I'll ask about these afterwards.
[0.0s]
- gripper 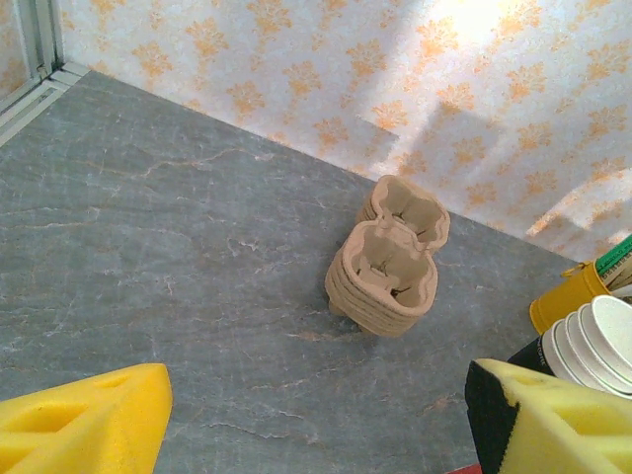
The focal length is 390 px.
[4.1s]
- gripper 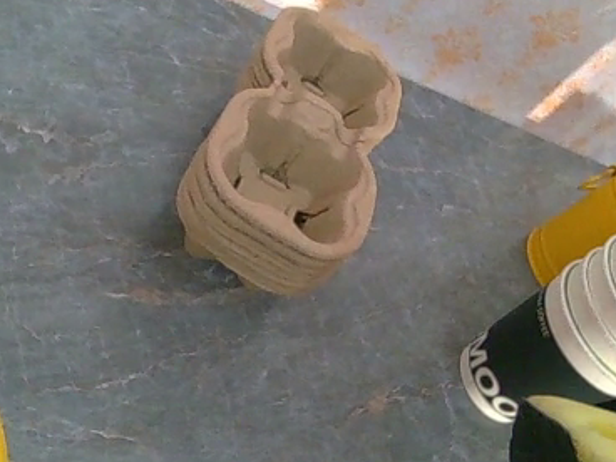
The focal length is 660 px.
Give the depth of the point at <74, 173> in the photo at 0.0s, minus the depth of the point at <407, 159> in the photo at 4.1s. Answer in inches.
-6.1
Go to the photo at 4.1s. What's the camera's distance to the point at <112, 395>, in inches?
13.8
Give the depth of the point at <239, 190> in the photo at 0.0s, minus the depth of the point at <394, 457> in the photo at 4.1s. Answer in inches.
3.5
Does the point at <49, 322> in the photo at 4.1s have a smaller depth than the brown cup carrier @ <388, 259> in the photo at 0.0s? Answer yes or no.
yes
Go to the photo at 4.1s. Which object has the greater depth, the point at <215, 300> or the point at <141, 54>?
point at <141, 54>
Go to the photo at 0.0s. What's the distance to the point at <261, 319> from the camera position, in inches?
16.1
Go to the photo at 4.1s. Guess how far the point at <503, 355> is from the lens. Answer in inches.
17.9
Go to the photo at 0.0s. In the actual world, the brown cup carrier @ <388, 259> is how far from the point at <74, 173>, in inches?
14.6
